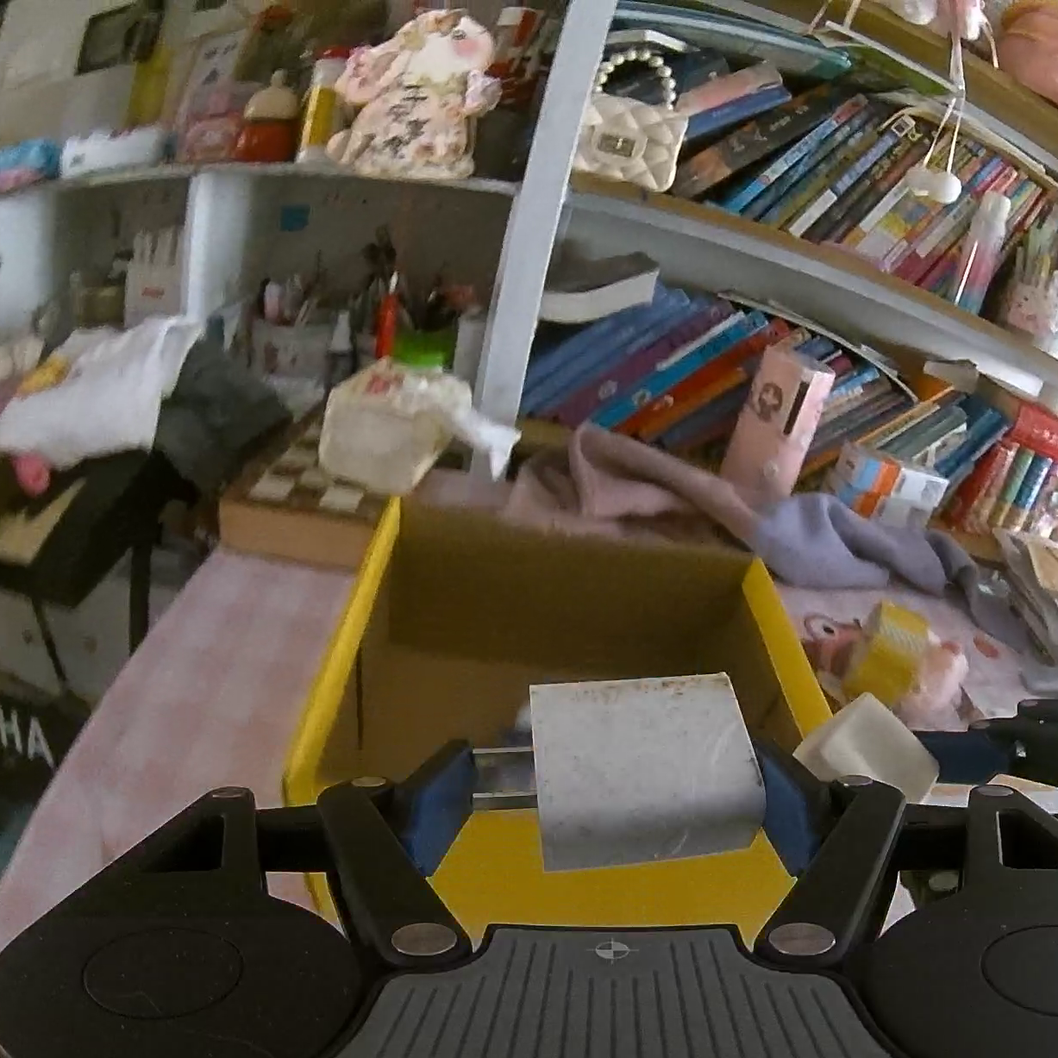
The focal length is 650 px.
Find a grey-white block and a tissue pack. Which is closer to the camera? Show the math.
Grey-white block: pixel (644, 768), depth: about 12.5 cm
Tissue pack: pixel (381, 432), depth: about 46.6 cm
Depths: 12.5 < 46.6
Closer to the camera: grey-white block
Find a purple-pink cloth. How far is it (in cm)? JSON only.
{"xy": [829, 535], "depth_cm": 63.4}
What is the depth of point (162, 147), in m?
0.499
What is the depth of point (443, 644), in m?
0.431
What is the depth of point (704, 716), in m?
0.135
